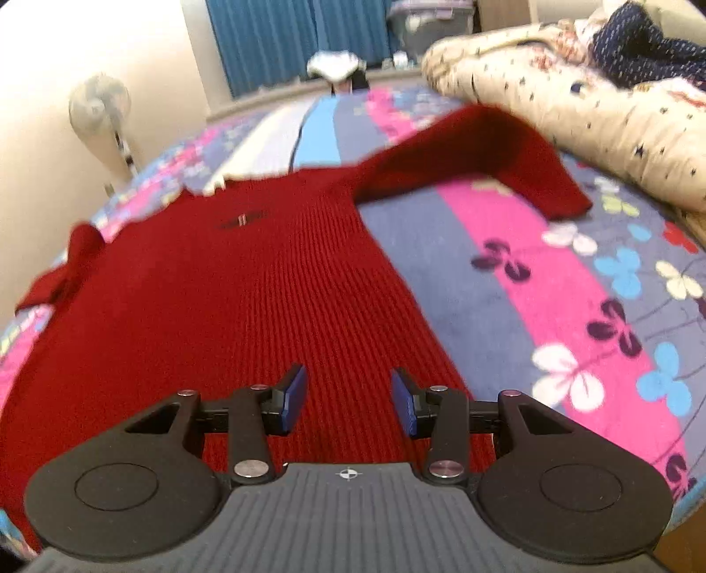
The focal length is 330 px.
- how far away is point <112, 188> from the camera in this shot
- about 175.2 cm
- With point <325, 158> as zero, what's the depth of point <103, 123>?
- about 75.0 cm
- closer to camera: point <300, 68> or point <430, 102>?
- point <430, 102>
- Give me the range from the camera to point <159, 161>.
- about 109.4 cm
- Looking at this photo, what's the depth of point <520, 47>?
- about 77.4 cm
